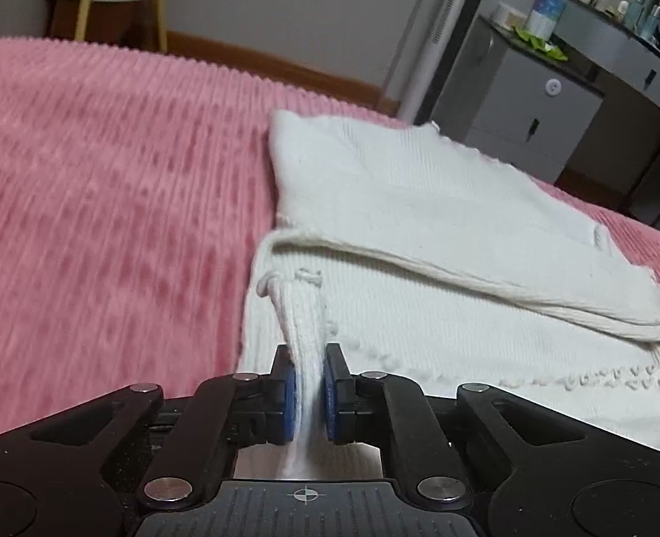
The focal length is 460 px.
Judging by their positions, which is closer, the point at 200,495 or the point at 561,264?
the point at 200,495

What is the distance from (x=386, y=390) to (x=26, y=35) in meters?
1.815

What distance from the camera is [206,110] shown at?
39.0 centimetres

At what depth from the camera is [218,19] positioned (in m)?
1.544

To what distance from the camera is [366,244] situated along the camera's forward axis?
11.96 inches

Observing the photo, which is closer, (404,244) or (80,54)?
(404,244)

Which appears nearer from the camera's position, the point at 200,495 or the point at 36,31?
the point at 200,495

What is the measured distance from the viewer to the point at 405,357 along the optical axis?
0.905 ft

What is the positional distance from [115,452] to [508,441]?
0.224 feet

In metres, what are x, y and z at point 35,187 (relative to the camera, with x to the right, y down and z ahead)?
(-0.205, -0.054, 0.271)

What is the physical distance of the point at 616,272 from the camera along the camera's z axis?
399 millimetres

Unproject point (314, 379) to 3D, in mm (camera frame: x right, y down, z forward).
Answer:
(-4, 33, 135)

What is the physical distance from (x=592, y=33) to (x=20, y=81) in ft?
5.087

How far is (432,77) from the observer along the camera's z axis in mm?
1424

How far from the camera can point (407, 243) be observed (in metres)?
0.320

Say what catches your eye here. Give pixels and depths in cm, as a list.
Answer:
- pink bed (24, 218): 25.3 cm
- white sweater (433, 267): 31.5 cm

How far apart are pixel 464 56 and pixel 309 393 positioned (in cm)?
160.8

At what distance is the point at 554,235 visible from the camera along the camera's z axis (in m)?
0.406
